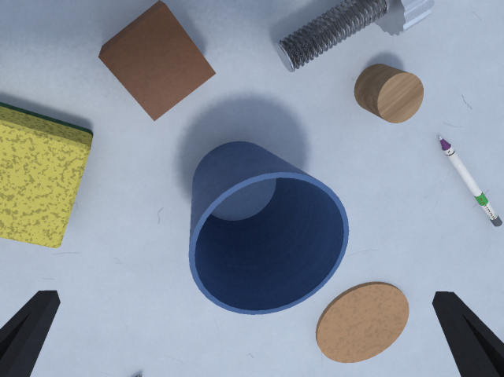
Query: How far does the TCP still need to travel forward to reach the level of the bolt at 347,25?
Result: 17.4 cm
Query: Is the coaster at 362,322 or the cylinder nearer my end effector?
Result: the cylinder
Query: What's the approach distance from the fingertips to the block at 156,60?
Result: 13.8 cm
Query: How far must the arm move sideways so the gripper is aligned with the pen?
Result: right 17.9 cm
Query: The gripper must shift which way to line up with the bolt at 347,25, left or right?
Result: right
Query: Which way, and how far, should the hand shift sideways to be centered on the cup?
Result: right 0.9 cm
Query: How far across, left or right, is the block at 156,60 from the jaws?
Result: left 4.6 cm
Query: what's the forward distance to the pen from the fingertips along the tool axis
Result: 21.7 cm
